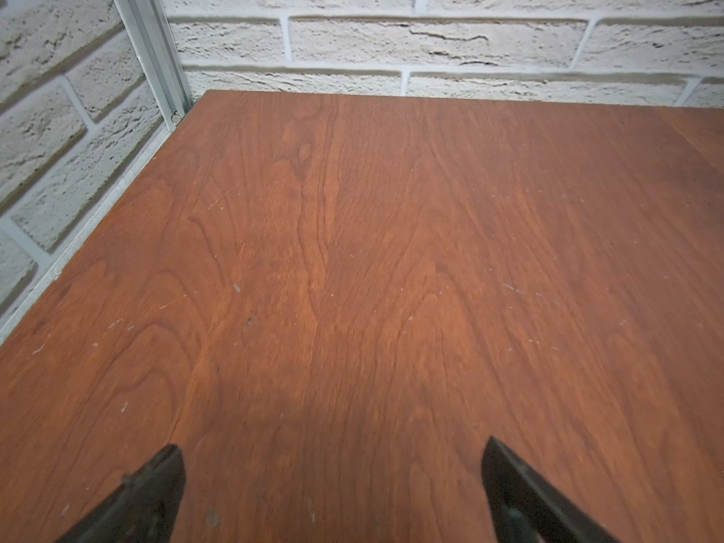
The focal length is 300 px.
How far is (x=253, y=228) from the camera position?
23.1cm

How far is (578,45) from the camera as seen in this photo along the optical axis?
35.5 cm

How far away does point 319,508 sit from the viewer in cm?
12.8

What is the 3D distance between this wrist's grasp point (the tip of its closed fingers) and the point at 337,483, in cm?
5.5

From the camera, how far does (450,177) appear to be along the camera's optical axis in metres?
0.277

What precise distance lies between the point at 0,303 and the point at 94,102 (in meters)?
0.189

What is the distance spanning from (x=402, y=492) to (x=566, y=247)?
19.2cm

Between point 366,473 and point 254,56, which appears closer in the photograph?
point 366,473

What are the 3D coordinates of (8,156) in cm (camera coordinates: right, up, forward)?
(-26.4, 8.1, 20.6)

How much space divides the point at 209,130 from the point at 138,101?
0.096 metres

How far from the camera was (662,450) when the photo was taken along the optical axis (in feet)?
0.500

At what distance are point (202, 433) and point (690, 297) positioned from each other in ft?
0.972

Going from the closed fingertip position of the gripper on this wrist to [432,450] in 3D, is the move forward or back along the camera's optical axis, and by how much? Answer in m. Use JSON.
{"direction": "forward", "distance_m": 0.051}

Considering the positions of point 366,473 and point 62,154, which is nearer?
point 366,473

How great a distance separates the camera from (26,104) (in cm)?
21.5

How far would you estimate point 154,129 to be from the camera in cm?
35.2

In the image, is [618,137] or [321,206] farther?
[618,137]

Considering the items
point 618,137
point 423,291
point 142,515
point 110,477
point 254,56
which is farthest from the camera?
point 254,56

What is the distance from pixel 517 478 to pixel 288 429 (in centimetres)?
10.5

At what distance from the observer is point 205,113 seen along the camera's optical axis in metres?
0.340

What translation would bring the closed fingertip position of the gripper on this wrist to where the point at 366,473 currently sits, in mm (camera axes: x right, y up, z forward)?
(10, -33, 44)

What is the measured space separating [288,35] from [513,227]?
320mm

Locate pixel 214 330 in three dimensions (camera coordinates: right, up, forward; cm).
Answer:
(-9.0, -3.4, 17.7)

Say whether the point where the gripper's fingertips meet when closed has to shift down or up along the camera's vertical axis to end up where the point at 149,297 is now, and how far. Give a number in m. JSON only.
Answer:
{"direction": "up", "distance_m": 0.037}

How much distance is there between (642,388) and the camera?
0.171m

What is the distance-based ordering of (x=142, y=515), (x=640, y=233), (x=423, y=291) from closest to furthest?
(x=142, y=515) → (x=423, y=291) → (x=640, y=233)

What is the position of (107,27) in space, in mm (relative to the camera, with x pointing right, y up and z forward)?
(-250, 225, 283)
